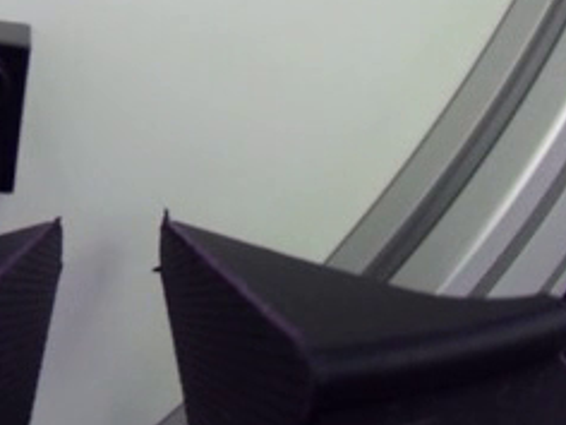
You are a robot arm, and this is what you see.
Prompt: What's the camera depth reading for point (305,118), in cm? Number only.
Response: 14.0

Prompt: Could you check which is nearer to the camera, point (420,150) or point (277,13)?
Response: point (277,13)

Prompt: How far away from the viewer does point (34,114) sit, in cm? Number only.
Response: 10.9

